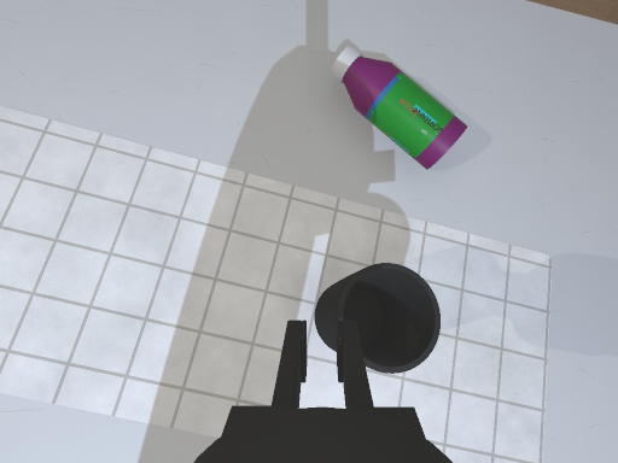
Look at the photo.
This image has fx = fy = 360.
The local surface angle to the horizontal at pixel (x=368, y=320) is 0 deg.
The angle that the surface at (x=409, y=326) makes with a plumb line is 1 deg.
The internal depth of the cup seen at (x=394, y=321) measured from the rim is 8.8cm.
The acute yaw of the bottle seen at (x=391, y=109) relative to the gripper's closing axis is 40 deg.
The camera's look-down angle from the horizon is 74 deg.
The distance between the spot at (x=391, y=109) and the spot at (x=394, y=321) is 17.6cm.
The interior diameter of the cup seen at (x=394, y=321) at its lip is 5.7cm.
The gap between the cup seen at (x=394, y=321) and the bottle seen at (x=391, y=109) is 11.6cm.
